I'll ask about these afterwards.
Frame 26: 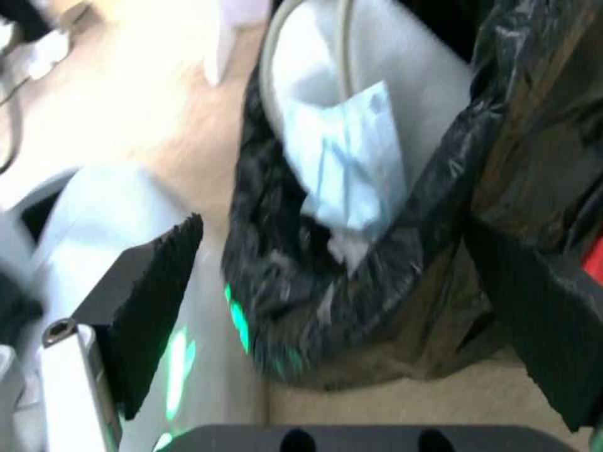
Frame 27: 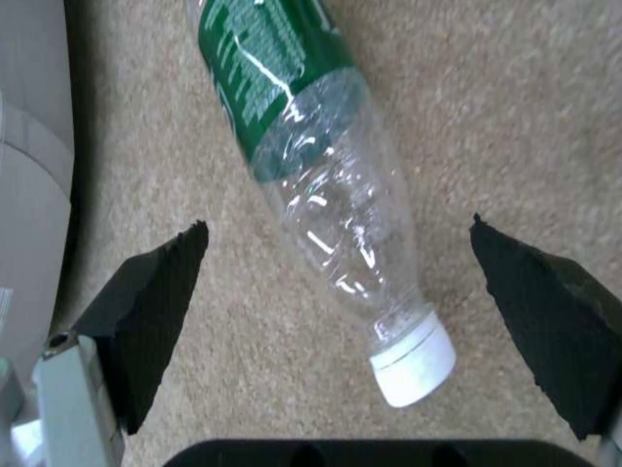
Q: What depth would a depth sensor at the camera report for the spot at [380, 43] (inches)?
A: around 6.3 inches
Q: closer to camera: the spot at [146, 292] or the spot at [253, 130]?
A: the spot at [146, 292]
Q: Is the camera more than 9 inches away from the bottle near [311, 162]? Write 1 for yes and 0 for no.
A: 0
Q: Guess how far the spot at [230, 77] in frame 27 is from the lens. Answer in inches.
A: around 5.3 inches
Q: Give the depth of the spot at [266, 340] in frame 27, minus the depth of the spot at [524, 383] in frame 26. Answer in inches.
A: -4.8 inches
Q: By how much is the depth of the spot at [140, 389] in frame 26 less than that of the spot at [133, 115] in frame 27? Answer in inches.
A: 7.4 inches
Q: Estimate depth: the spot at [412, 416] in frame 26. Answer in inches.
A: around 14.4 inches
